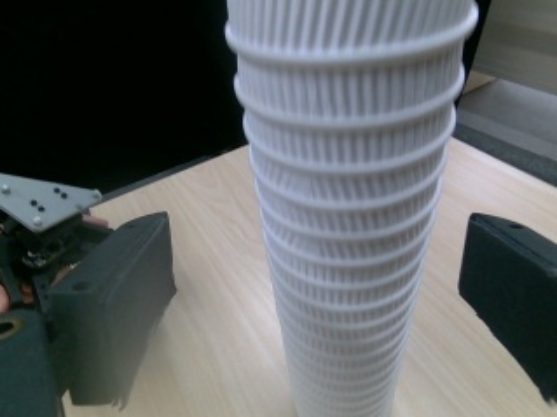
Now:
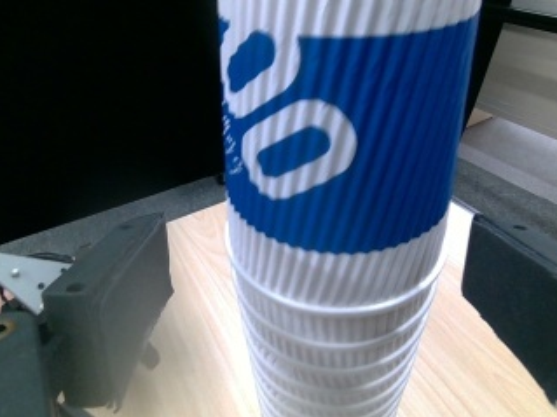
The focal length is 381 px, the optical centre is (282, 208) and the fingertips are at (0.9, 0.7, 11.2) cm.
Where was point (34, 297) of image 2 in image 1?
[27, 213]
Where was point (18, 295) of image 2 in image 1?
[9, 210]
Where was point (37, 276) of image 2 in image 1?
[29, 194]
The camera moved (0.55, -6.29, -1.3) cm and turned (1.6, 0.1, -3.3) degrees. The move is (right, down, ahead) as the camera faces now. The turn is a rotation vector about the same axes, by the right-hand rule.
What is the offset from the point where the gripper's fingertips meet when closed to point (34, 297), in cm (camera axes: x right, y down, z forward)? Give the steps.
Same point in image 1: (27, 213)
Lens distortion: small
Without the rotation = (27, 213) rotated by (-1.6, -0.1, 3.3) degrees = (26, 209)
Disparity in y = 209 - 297 = -88 px
Pixels from centre = 209 - 208 = 1 px
Depth = (focal length · move down - pixels from centre · move ahead) / disparity = (381 · (-6.29) - 1 · (-1.3)) / (-88) = (-2396.49 - (-1.3)) / (-88) = -2395.19 / (-88) = 27.2 cm
Right of the camera ≈ -17.9 cm
Down from the camera ≈ 6.4 cm
From the fingertips = (right, down, depth) - fingertips = (-17.9, 6.4, 27.2) - (0.9, 0.7, 11.2) = (-18.8, 5.7, 16.0) cm
Between the fingers? no
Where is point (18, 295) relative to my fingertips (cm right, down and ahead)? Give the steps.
Same point in image 1: (9, 210)
Lens distortion: small
Without the rotation = (9, 210) rotated by (-1.6, -0.1, 3.3) degrees = (8, 205)
Disparity in y = 205 - 295 = -90 px
Pixels from centre = 205 - 208 = -3 px
Depth = (focal length · move down - pixels from centre · move ahead) / disparity = (381 · (-6.29) - (-3) · (-1.3)) / (-90) = (-2396.49 - 3.9) / (-90) = -2400.39 / (-90) = 26.7 cm
Right of the camera ≈ -18.7 cm
Down from the camera ≈ 6.2 cm
From the fingertips = (right, down, depth) - fingertips = (-18.7, 6.2, 26.7) - (0.9, 0.7, 11.2) = (-19.6, 5.5, 15.5) cm
Between the fingers? no
